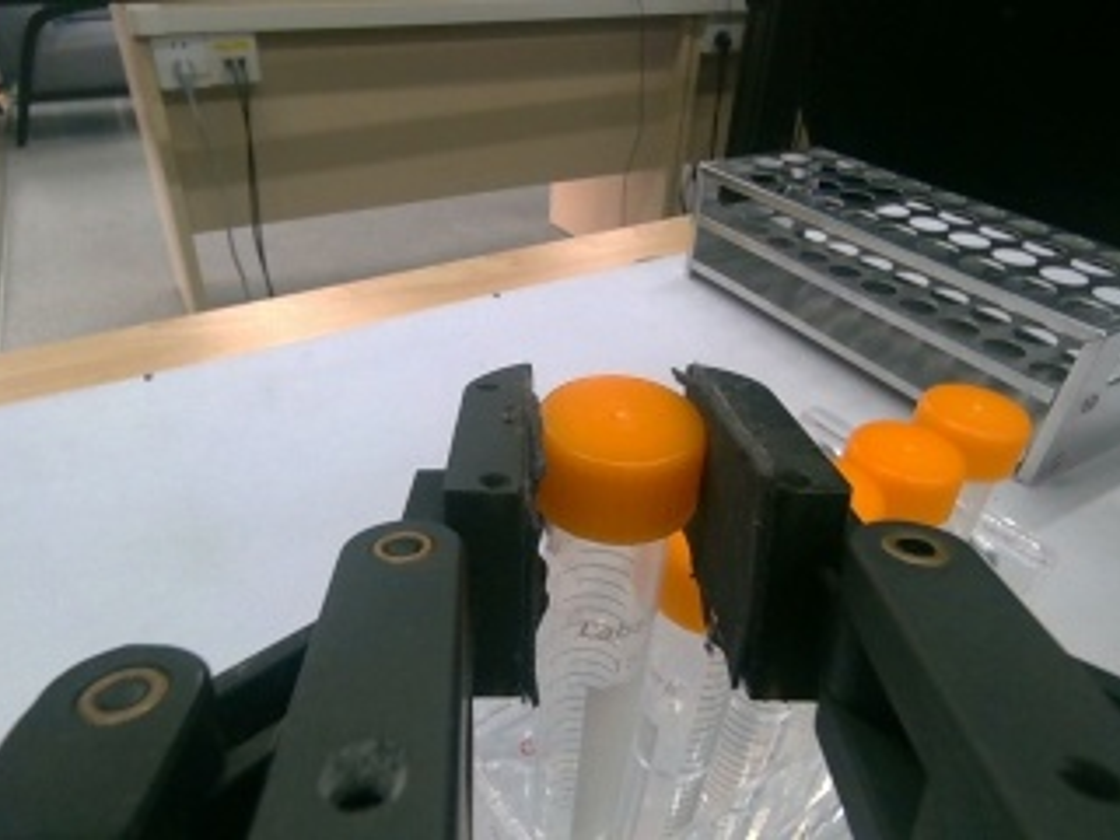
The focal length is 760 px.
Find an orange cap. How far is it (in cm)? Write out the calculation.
Location: (967, 411)
Edges: (944, 386), (1013, 464)
Span in pixels = √((1013 − 944)² + (464 − 386)²) = 104 px
Real span ≈ 2.0 cm
Distance = focal length × real span ÷ span in pixels = 760 × 2.0 ÷ 104 = 14.6 cm
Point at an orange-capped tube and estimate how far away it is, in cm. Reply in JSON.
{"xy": [911, 463], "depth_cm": 13.6}
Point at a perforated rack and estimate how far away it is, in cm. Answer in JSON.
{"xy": [936, 288], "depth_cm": 35.1}
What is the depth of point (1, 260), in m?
2.215
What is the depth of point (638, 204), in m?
1.906
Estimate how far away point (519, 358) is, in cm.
40.3
